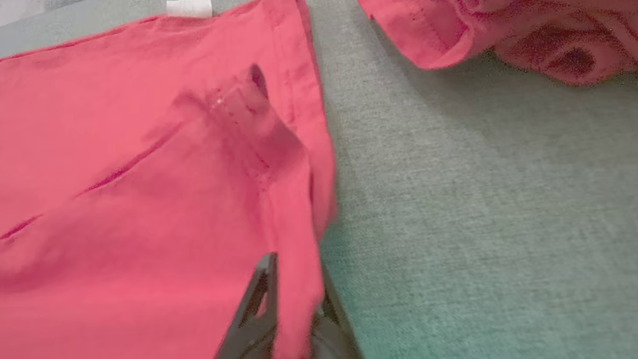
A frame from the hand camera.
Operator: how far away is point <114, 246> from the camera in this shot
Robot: 4.9 inches
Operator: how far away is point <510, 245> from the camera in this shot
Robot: 5.3 inches
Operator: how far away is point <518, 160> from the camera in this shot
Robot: 6.1 inches
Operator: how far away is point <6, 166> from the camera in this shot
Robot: 7.0 inches
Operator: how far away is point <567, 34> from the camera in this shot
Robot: 6.6 inches
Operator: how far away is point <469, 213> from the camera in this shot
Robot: 5.6 inches
